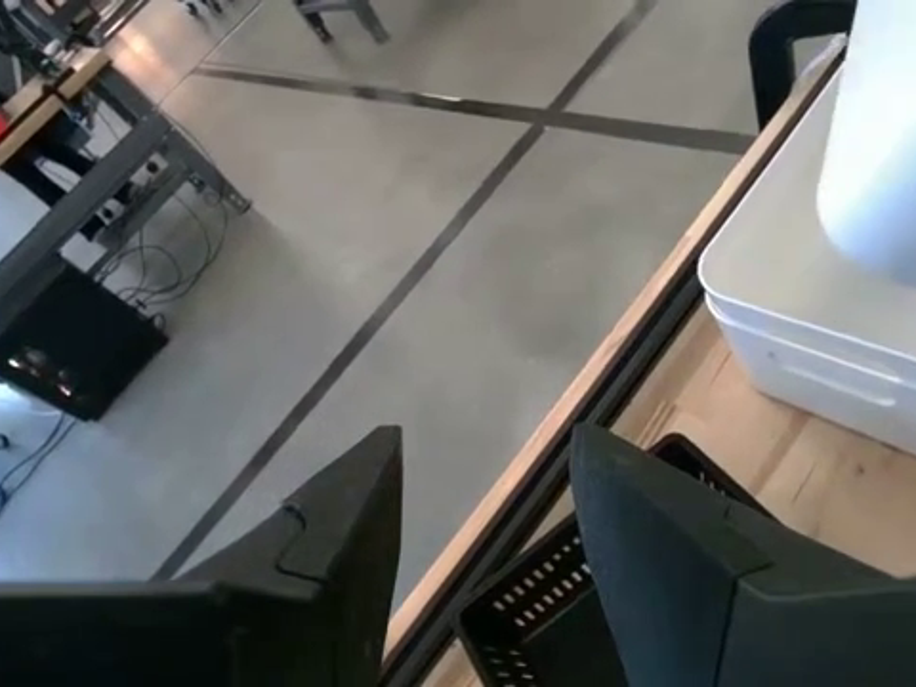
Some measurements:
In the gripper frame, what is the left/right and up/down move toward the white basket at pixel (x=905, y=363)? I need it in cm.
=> 18.2 to the right / 3.6 down
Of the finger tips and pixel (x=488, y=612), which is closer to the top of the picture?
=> the finger tips
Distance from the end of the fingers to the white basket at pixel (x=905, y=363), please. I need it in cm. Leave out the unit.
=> 23.2
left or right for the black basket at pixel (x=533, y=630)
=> right
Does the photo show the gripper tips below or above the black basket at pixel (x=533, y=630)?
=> above
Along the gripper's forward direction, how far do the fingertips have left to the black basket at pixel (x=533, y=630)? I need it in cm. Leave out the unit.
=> 18.4
